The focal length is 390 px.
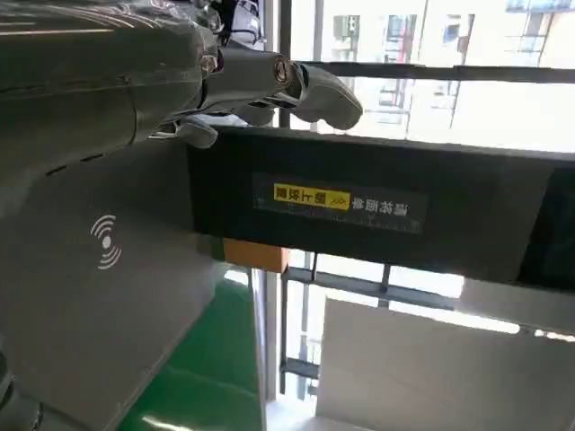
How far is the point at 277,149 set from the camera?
472 mm

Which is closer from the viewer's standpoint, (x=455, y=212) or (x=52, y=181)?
(x=52, y=181)

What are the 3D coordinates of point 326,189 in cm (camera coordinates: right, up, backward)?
(4.6, 3.1, -46.8)

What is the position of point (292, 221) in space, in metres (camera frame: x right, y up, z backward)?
(0.006, -0.008, -0.501)

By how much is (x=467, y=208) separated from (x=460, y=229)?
0.082 feet

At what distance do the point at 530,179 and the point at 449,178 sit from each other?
74 millimetres

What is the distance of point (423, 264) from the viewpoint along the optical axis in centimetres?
46.2

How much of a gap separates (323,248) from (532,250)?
22.8 centimetres

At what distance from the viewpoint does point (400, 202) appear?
445 mm

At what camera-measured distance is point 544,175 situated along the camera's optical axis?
0.392 meters

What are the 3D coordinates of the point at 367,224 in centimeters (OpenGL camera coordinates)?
(9.4, -1.0, -46.6)

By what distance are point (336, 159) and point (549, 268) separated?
256mm

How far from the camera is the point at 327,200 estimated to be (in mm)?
473

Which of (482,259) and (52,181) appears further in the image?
(482,259)

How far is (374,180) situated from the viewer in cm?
44.5

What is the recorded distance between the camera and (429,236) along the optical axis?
1.469 feet

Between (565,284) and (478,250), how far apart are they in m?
0.093

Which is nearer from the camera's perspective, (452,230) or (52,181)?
(52,181)

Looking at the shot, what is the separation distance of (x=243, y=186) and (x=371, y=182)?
16.7cm

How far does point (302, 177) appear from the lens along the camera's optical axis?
47.4 centimetres

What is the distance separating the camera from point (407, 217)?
448 mm
